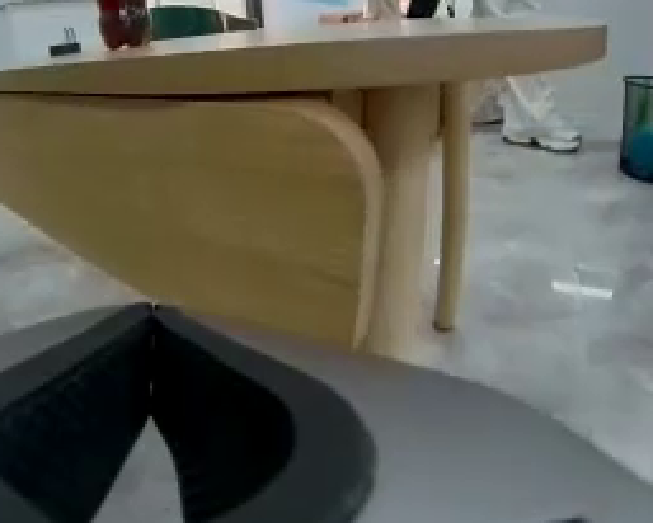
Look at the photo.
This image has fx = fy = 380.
The estimated depth of the surface at 301,151 from the camera is 12.2 cm.
Measured from the camera, the surface at 456,272 sits behind the surface at 240,85 by 49.4 cm.
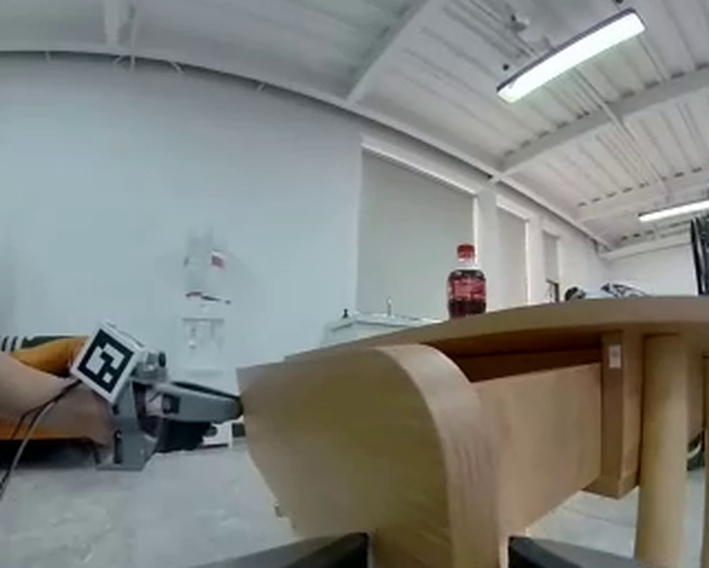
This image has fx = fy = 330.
The estimated depth of the surface at 575,206 from the camera is 450.2 cm.
Measured from the camera, the surface at 429,290 sits behind the surface at 274,111 by 51.5 cm.
